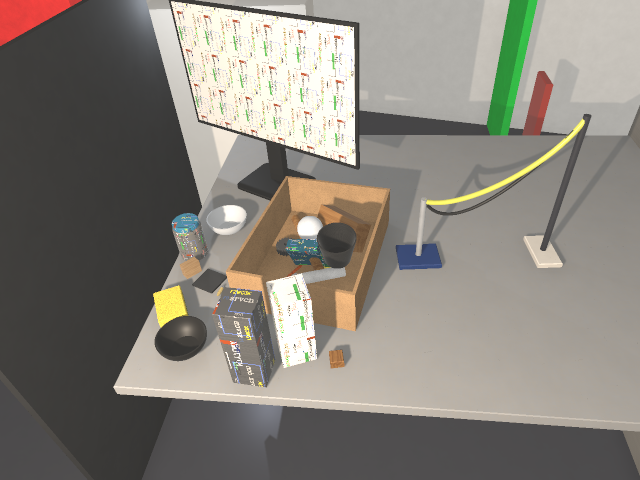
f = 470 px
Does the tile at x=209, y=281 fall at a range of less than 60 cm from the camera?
no
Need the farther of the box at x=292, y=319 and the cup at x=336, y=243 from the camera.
the cup
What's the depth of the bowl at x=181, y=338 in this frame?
107.8 cm
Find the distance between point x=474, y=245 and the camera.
126.6 cm
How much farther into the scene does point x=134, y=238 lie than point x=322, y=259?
34.9 cm
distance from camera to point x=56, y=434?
116.5 cm
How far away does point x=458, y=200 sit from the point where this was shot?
111.2 cm
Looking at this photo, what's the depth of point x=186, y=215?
124.5 cm
